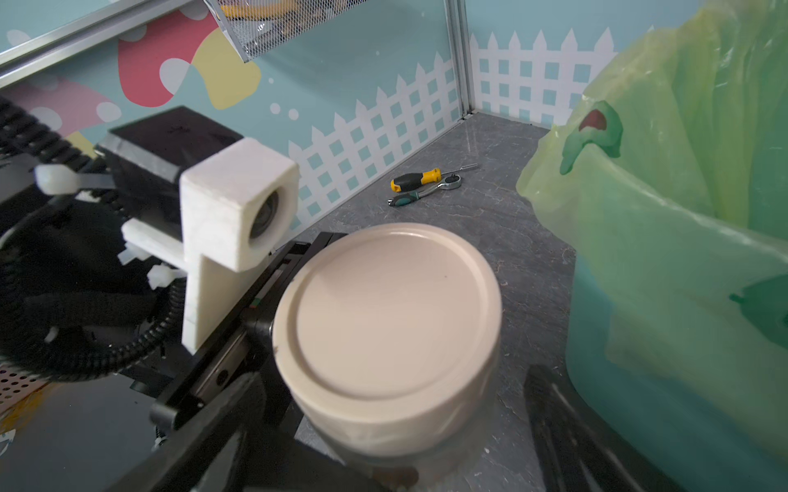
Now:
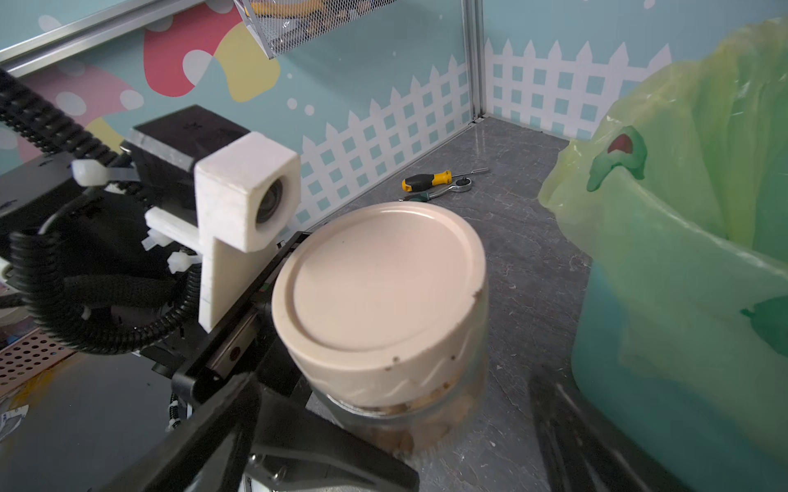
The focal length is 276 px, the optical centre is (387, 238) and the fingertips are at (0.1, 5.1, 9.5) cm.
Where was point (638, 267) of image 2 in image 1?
[619, 255]
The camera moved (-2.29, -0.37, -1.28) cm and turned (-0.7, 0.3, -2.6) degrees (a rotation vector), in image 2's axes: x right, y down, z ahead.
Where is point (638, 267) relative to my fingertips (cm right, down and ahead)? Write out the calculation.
In image 1: (619, 255)
Lens distortion: small
With the camera's turn undone = (619, 255) rotated by (0.7, -0.3, 2.6) degrees = (615, 262)
Parallax in x = 615 - 638 = -23 px
Pixels from centre = 615 - 387 = 228 px
Depth = (focal length * move right - pixels from centre * move ahead) / parallax = (276 * (-2.29) - 228 * (-1.28)) / (-23) = (-632.04 - (-291.84)) / (-23) = -340.2 / (-23) = 14.8 cm
Right of the camera = (x - centre x) * depth / focal length = (638 - 387) * 14.8 / 276 = 13.5 cm
Down from the camera = (y - centre y) * depth / focal length = (267 - 238) * 14.8 / 276 = 1.6 cm
Offset = (right, down, depth) - fingertips = (13.5, 1.6, 14.8) - (0.1, 5.1, 9.5) = (13.4, -3.5, 5.3) cm
Between the fingers? no
